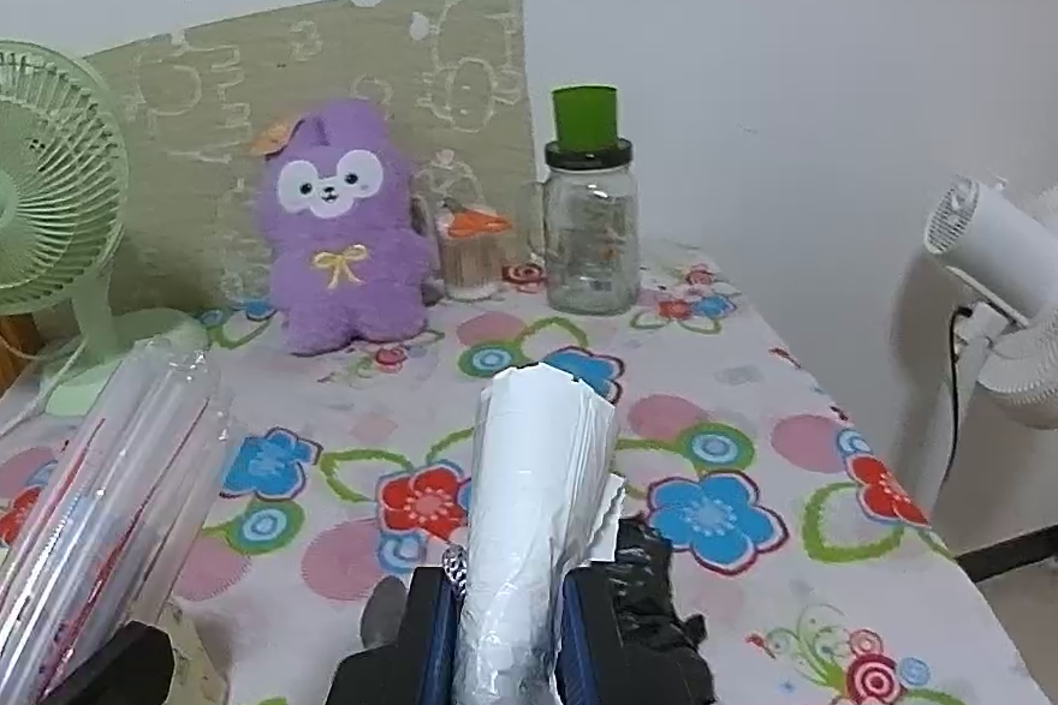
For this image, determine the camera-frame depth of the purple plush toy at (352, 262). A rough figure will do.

23 inches.

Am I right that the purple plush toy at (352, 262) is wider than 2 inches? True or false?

True.

